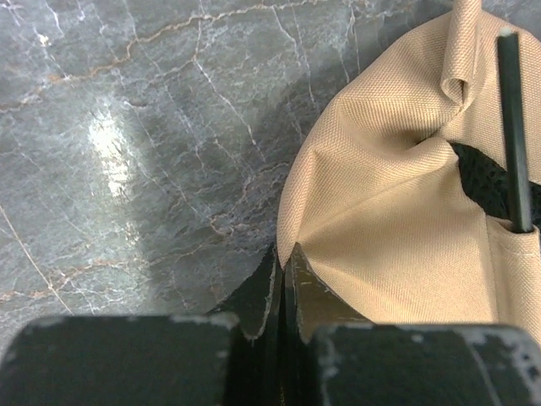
The Euclidean distance from the surface at 236,259 to the tan fabric at 398,228 measures 0.07 metres.
Between the surface at 535,144 and the surface at 151,248, the distance is 0.15 metres.
The range from the camera to the surface at 496,177 is 0.13 metres.
Measured point to point, the surface at 115,282 and the surface at 382,24 are 0.14 metres apart.
